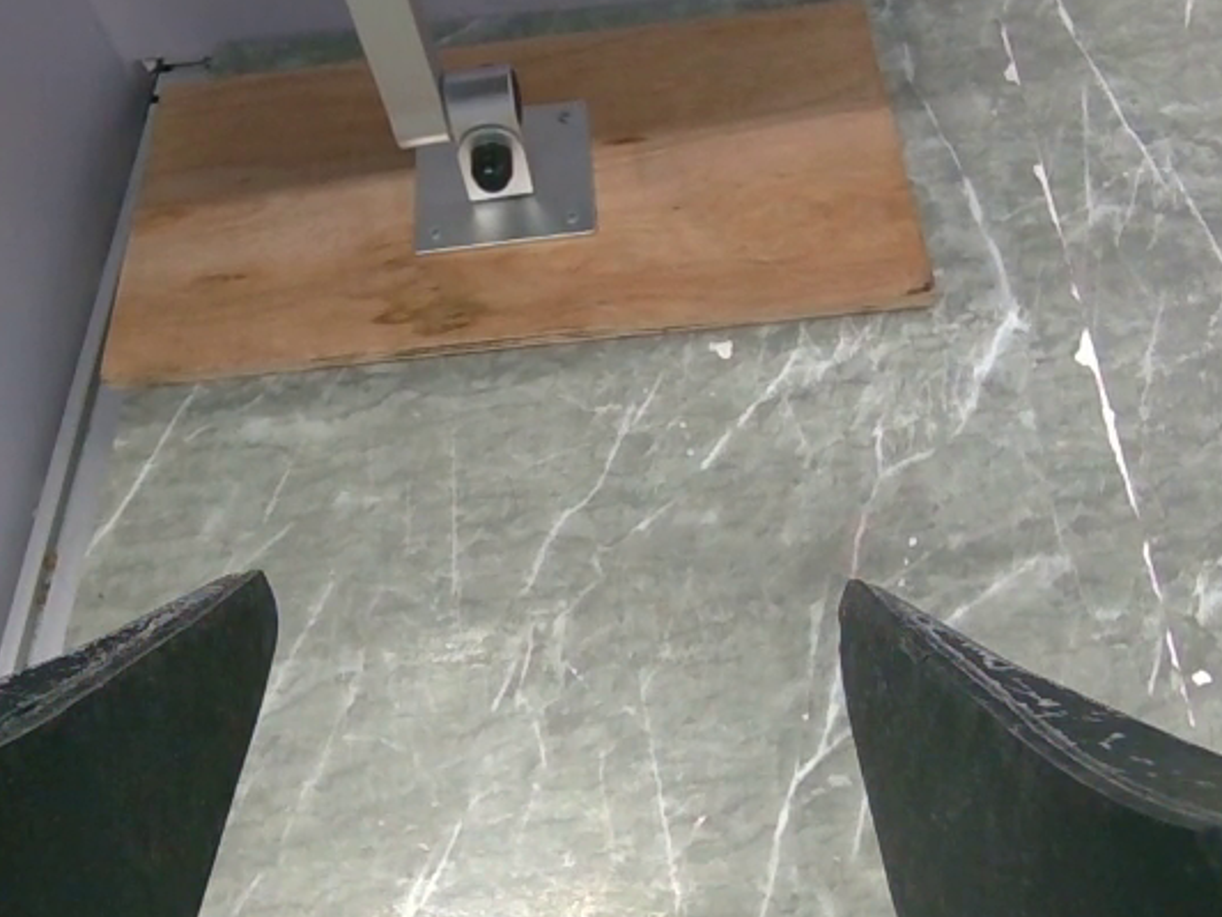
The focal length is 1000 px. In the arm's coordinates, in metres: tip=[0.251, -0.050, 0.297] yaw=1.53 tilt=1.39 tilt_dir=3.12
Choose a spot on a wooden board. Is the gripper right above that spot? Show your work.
Wooden board: at (754, 196)
Where the gripper would land: (635, 868)
Error right in the image ≈ 0.067 m
Error up in the image ≈ 0.339 m
Image right, in the arm's axes = (cos(yaw), sin(yaw)) = (cos(1.53), sin(1.53)) = (0.041, 0.999)
Image up, in the arm's axes = (-sin(yaw), cos(yaw)) = (-0.999, 0.041)
Move = error right × image right + error up × image up = 0.067 × (0.041, 0.999) + 0.339 × (-0.999, 0.041) = (-0.336, 0.081) m
New position = tip + move = (0.251, -0.050) + (-0.336, 0.081) = (-0.085, 0.031) m
Distance to move = √((-0.336)² + 0.081²) = 0.346 m
Lined up (within 0.02 m)? 0.346 ≥ 0.02, so no
